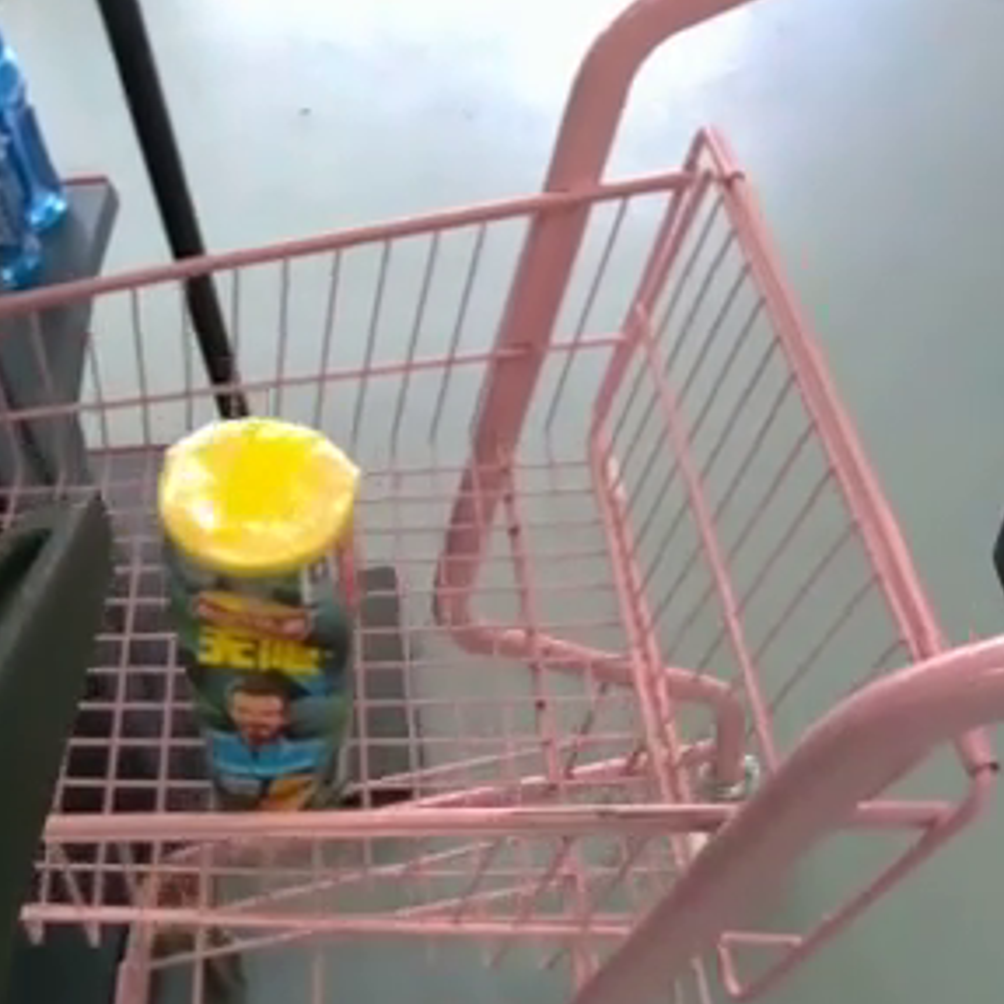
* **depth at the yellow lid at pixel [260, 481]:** 39.3 centimeters.
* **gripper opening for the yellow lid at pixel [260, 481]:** 6.5 centimeters.
